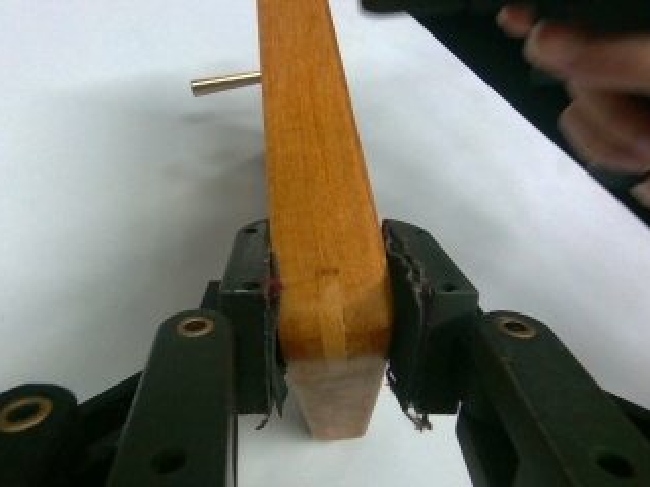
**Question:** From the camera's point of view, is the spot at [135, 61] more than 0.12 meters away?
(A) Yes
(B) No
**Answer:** (A) Yes

